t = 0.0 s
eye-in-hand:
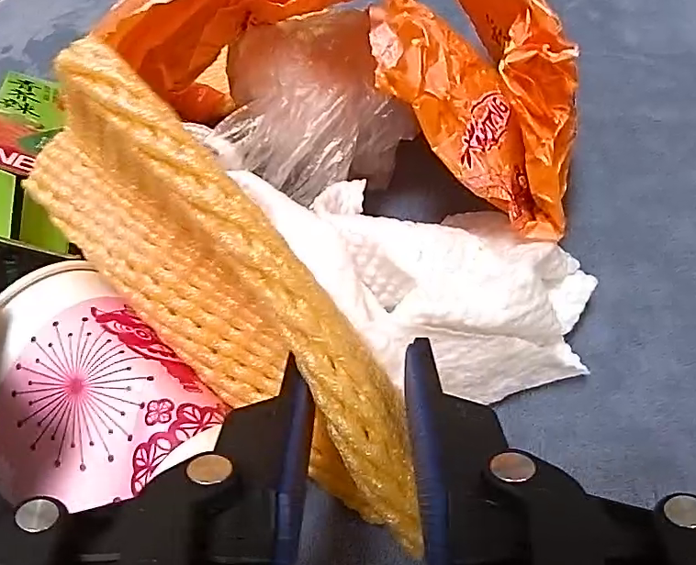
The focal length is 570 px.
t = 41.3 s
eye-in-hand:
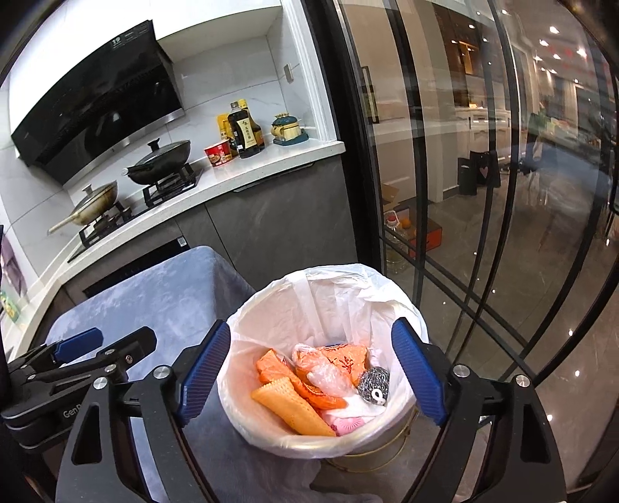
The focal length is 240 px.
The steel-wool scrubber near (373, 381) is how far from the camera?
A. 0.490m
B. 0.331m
B
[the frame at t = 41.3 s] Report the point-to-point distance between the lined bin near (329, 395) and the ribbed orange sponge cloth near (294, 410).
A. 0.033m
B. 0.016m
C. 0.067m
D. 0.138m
C
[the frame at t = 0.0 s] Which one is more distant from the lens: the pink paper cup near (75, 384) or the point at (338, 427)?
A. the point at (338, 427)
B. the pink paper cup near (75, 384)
B
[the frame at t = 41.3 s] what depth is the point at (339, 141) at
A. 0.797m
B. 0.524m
A
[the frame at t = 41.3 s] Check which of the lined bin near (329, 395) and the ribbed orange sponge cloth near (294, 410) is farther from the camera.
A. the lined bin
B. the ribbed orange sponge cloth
A
